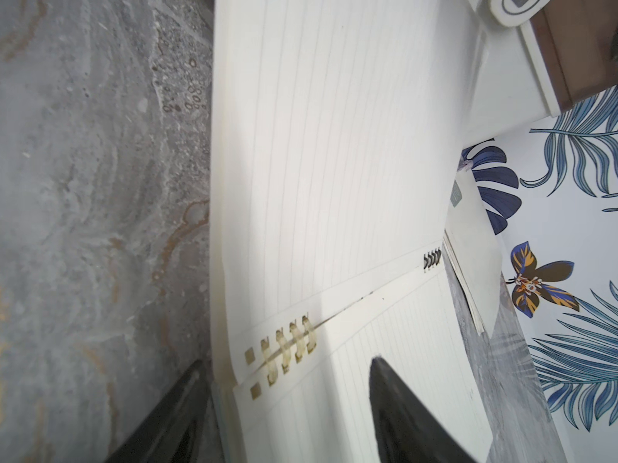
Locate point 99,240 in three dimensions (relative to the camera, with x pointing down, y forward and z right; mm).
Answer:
(3, 89, -76)

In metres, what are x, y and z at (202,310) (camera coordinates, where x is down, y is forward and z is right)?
(0.032, 0.110, -0.047)

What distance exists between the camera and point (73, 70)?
96 mm

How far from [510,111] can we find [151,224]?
45.8 centimetres

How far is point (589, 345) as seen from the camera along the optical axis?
0.54 m

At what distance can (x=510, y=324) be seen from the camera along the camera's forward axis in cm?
49.4

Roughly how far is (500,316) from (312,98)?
505 mm

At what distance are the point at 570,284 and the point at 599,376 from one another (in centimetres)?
17.0

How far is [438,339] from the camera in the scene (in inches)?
10.17

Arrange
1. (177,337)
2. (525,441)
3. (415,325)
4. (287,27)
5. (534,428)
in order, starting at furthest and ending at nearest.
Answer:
(534,428) > (525,441) > (415,325) > (287,27) > (177,337)

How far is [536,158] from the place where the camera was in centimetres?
52.3

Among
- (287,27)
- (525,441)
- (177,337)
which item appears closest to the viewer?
(177,337)

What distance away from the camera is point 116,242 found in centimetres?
9.3

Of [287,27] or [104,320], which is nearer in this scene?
[104,320]

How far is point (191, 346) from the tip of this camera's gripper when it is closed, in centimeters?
4.3

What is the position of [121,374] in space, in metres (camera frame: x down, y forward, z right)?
(0.046, 0.086, -0.065)

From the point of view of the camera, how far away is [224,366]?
115 mm

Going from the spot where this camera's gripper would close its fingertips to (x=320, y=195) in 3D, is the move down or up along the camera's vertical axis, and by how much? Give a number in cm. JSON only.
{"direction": "up", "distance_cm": 6.5}

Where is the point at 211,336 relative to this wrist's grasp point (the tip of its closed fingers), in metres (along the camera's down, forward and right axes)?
(-0.006, 0.016, -0.037)

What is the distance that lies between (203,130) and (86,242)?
7.1 centimetres

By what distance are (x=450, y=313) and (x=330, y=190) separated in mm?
255

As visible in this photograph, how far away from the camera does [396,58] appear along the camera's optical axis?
138 mm

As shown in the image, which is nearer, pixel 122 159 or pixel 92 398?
pixel 92 398

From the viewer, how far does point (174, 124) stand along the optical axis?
0.395ft

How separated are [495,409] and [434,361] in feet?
0.61

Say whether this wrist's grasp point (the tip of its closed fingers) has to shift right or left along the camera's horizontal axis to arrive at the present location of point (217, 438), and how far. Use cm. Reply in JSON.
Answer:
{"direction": "left", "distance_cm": 3.2}

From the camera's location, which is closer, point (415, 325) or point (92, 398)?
point (92, 398)
